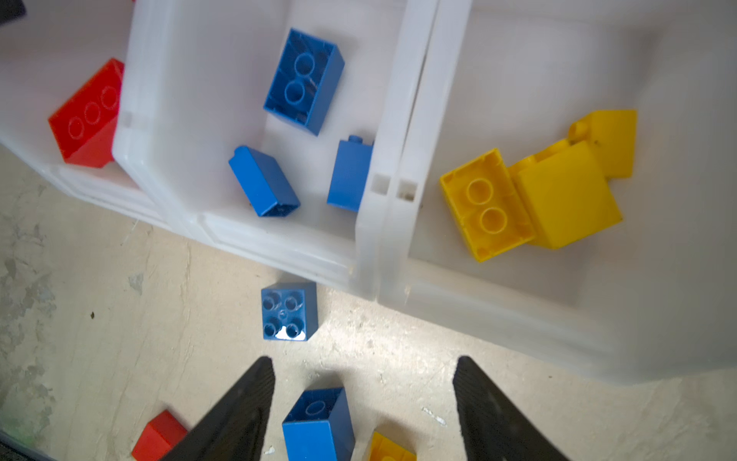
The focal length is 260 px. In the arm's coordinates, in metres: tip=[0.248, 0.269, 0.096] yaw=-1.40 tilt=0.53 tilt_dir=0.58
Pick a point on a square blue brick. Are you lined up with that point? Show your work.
Square blue brick: pixel (288, 300)
Spot straight below the gripper: (390, 308)
Gap right in the picture ≈ -0.064 m
Gap up in the picture ≈ 0.008 m
Picture right, in the arm's axes = (cos(yaw), sin(yaw)) = (cos(-1.40), sin(-1.40)) = (0.170, -0.985)
Picture up, in the arm's axes = (-sin(yaw), cos(yaw)) = (0.985, 0.170)
Move = gap right × picture right + gap up × picture up = -0.064 × (0.170, -0.985) + 0.008 × (0.985, 0.170) = (-0.003, 0.064) m
Target = tip + move = (0.248, 0.269) + (-0.003, 0.064) = (0.245, 0.333) m
Distance to move = √((-0.003)² + 0.064²) = 0.064 m
Lined up (within 0.02 m)? 0.064 ≥ 0.02, so no
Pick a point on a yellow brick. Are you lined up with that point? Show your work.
Yellow brick: pixel (561, 186)
Spot straight below the gripper: (390, 308)
Gap right in the picture ≈ 0.086 m
Gap up in the picture ≈ 0.069 m
Picture right, in the arm's axes = (cos(yaw), sin(yaw)) = (cos(-1.40), sin(-1.40)) = (0.170, -0.985)
Picture up, in the arm's axes = (-sin(yaw), cos(yaw)) = (0.985, 0.170)
Move = gap right × picture right + gap up × picture up = 0.086 × (0.170, -0.985) + 0.069 × (0.985, 0.170) = (0.083, -0.073) m
Target = tip + move = (0.248, 0.269) + (0.083, -0.073) = (0.331, 0.196) m
Distance to move = √(0.083² + (-0.073)²) = 0.111 m
Lined up (within 0.02 m)? 0.111 ≥ 0.02, so no
